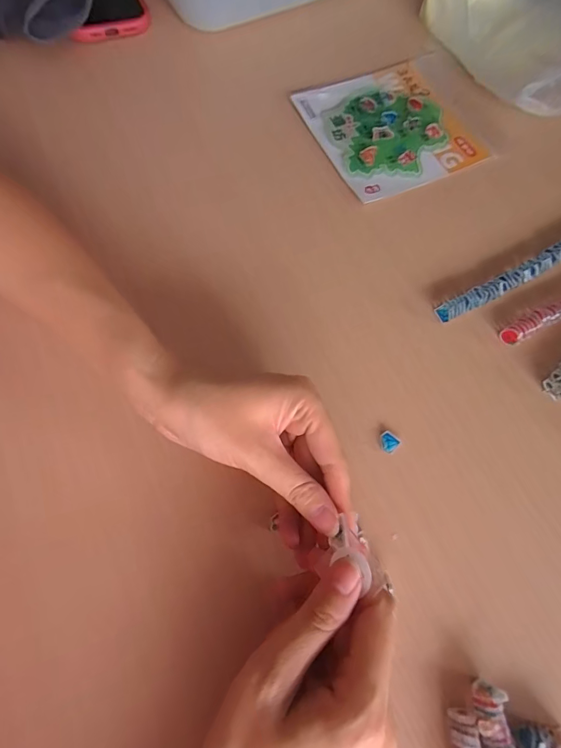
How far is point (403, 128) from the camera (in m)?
0.355
